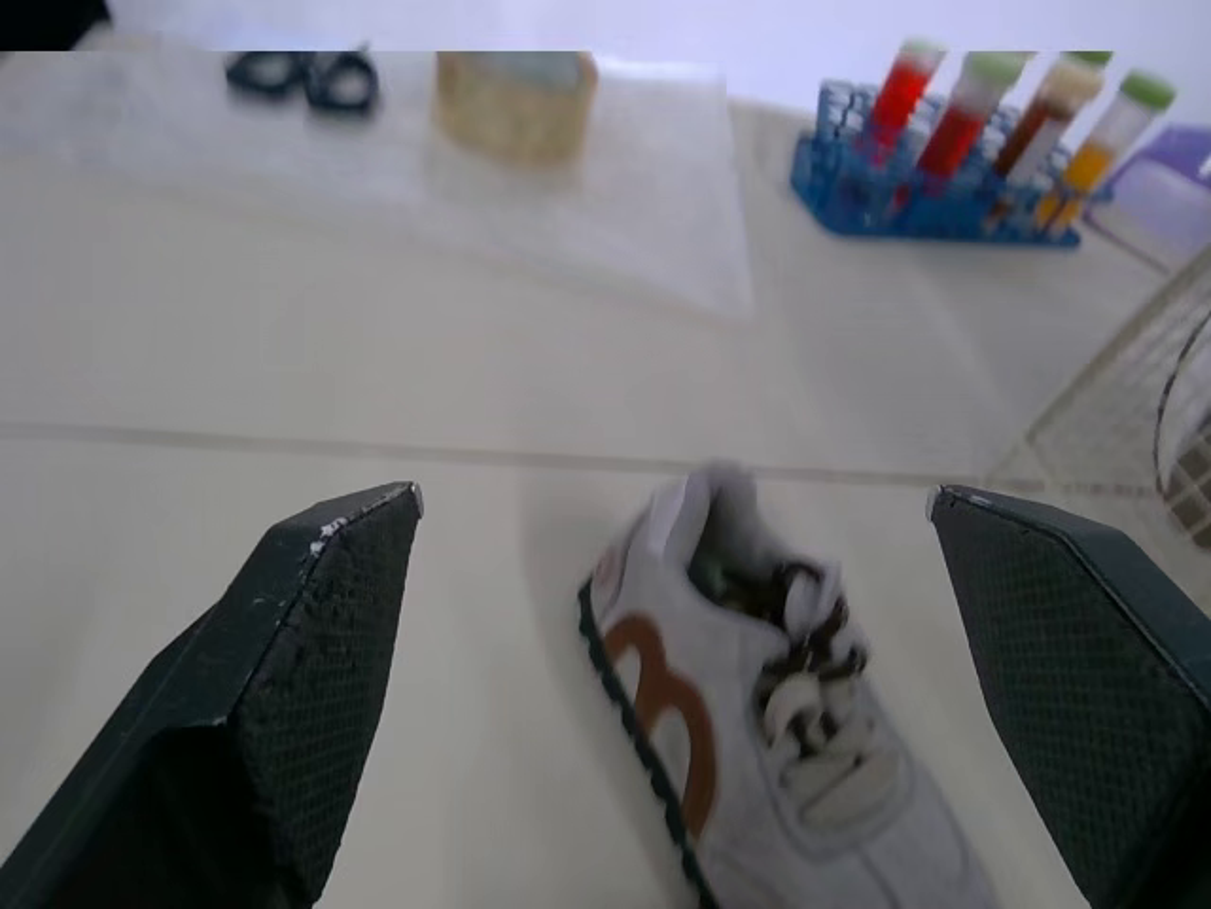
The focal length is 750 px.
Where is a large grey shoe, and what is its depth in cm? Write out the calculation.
Position in the image: (725, 642)
Opposite edges: (652, 781), (864, 679)
Size in pixels = sqrt((864 - 652)**2 + (781 - 679)**2) = 235 px
Real size ~ 7.3 cm
Depth = focal length * real size / size in pixels = 750 * 7.3 / 235 = 23.3 cm
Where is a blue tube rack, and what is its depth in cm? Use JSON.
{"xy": [863, 197], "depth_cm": 53.3}
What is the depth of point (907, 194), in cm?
53.3
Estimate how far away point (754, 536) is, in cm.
24.5
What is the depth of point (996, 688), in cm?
8.7
